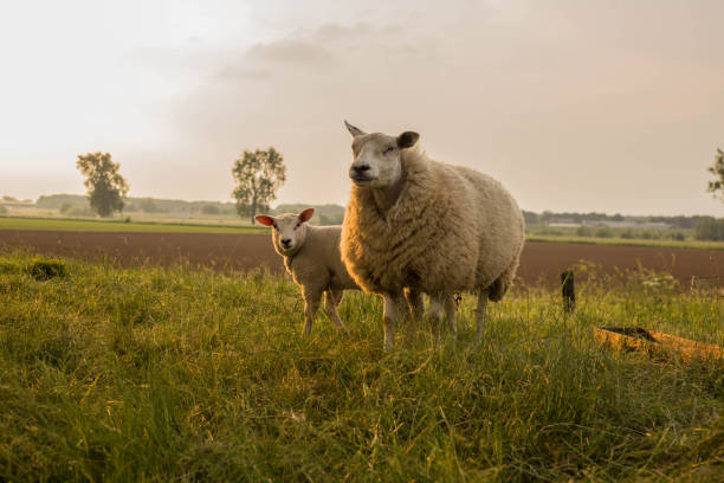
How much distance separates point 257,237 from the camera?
155 feet

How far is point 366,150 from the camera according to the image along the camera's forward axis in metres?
3.98

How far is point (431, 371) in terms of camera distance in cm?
308

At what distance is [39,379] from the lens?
338 centimetres

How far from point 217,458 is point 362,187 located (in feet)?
9.24

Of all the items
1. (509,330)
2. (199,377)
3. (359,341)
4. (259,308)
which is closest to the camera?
(199,377)

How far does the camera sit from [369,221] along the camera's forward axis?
4.32 m

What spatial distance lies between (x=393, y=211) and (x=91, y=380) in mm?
3115

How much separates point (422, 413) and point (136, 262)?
10.8m

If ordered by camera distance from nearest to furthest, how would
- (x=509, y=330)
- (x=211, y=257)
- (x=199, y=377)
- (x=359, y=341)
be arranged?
(x=199, y=377), (x=359, y=341), (x=509, y=330), (x=211, y=257)

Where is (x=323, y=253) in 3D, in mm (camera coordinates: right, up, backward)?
(-541, -175, -5867)

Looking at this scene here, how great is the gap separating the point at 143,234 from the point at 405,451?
149ft

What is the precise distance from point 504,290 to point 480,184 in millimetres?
1521

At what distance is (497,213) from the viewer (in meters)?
4.99

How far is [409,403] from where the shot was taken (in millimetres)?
2922

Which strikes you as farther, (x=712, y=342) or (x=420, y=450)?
(x=712, y=342)

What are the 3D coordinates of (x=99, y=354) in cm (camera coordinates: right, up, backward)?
(-260, -112, -414)

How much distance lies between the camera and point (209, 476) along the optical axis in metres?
2.32

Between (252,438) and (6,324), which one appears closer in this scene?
(252,438)

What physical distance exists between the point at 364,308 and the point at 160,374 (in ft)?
10.4

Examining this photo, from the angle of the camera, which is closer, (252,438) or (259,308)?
(252,438)

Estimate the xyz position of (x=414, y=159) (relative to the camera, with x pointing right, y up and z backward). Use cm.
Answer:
(56, 87, -444)

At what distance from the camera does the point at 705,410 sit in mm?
3242
